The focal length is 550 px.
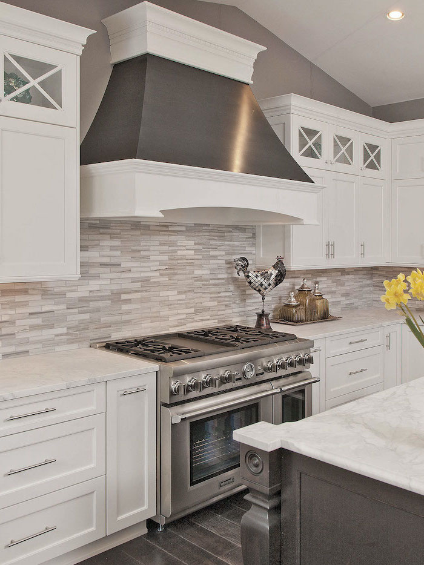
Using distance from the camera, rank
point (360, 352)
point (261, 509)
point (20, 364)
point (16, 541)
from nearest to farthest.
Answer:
1. point (261, 509)
2. point (16, 541)
3. point (20, 364)
4. point (360, 352)

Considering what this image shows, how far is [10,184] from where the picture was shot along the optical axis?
255cm

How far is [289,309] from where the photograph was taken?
4.37 metres

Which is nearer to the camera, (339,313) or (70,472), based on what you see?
(70,472)

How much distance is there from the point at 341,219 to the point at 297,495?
3.28 m

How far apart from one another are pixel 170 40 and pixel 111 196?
1.07 metres

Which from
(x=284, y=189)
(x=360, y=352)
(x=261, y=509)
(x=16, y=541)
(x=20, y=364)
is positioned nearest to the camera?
(x=261, y=509)

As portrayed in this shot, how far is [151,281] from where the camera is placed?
3623 mm

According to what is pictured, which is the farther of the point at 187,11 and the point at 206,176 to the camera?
the point at 187,11

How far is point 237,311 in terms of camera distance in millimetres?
4246

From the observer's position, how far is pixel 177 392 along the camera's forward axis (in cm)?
281

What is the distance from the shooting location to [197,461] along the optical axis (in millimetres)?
2969

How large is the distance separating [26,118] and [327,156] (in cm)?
259

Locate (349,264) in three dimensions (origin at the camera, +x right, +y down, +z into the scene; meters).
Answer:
(1.18, -0.15, 4.70)

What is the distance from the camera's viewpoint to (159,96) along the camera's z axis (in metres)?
3.09

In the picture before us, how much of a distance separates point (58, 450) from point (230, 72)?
8.41 ft

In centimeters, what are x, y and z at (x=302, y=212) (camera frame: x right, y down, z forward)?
(63, -49, 380)

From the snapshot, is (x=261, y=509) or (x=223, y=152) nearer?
(x=261, y=509)

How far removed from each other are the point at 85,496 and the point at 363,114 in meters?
4.46

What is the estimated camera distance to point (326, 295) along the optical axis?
5.05m

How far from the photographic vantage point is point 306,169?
13.9ft

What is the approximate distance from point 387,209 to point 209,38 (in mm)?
2487

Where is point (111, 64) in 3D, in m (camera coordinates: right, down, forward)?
(-0.62, -1.33, 3.33)
